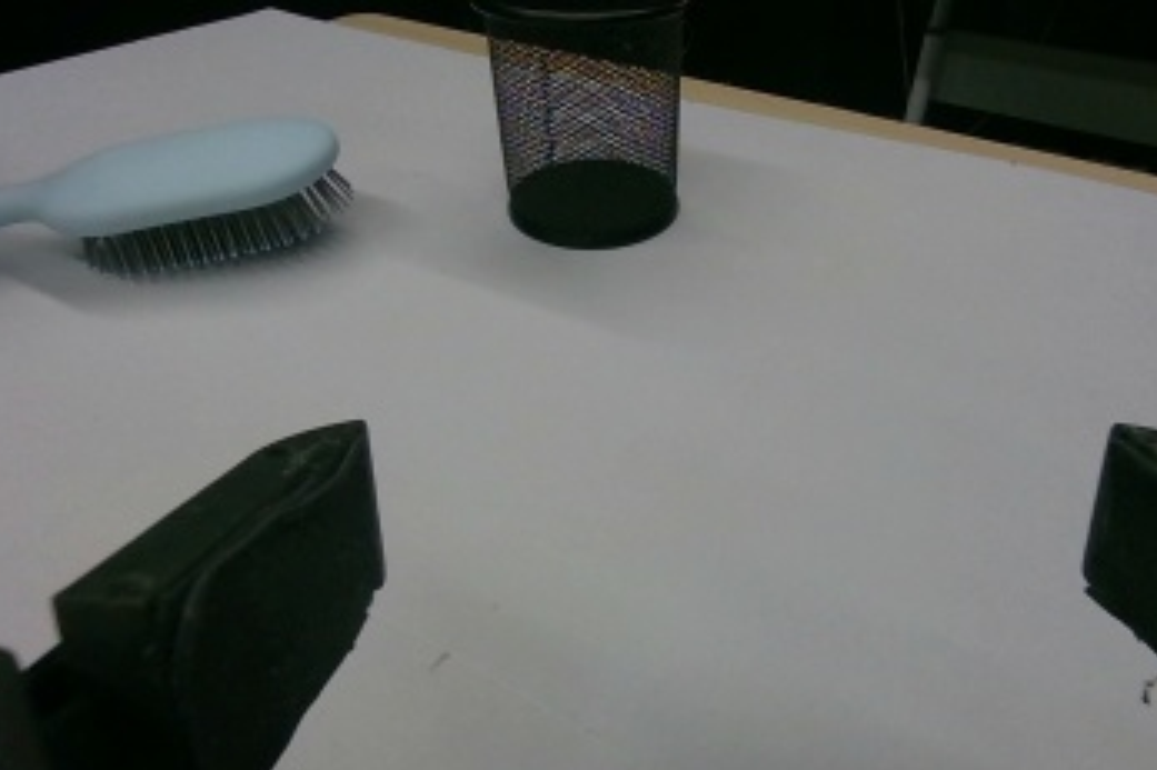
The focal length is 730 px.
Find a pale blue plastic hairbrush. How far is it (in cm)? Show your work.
Pixel: (221, 191)
Endpoints: (142, 142), (167, 267)
Span in the image = sqrt((167 - 142)^2 + (267 - 142)^2) = 127 px
Actual span ≈ 5.2 cm
Distance from the camera = focal length * actual span / span in the image = 730 * 5.2 / 127 = 29.9 cm
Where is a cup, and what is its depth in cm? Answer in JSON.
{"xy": [585, 58], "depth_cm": 27.5}
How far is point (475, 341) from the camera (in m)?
0.279
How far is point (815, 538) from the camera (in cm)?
21.3
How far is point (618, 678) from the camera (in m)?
0.180
